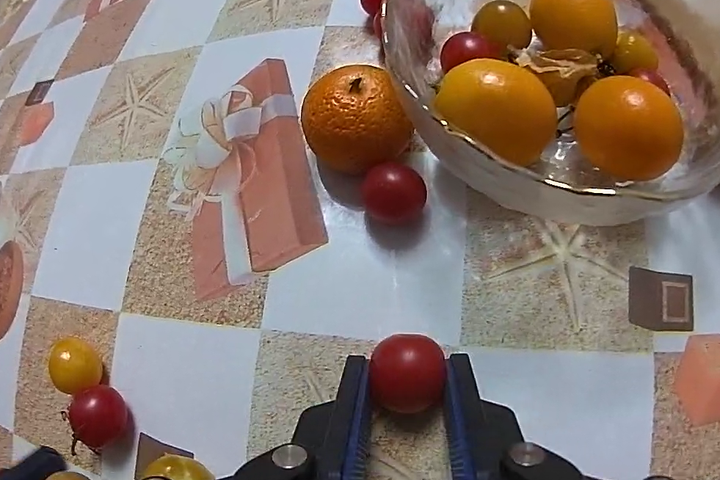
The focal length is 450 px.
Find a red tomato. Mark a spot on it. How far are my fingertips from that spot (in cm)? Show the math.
Where the fingertips would meet: at (408, 381), depth ≈ 12.9 cm
Red tomato: at (406, 371), depth ≈ 11.3 cm
Ahead = object depth − fingertip depth = 11.3 − 12.9 = -1.6 cm
Right of the fingertips ≈ -0.1 cm
Down from the fingertips ≈ -0.7 cm
Total distance = √(ahead² + right² + down²) = √((-1.6)² + (-0.1)² + (-0.7)²) = 1.7 cm
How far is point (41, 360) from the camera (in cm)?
14.7
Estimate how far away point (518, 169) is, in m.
0.097
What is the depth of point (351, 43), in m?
0.178
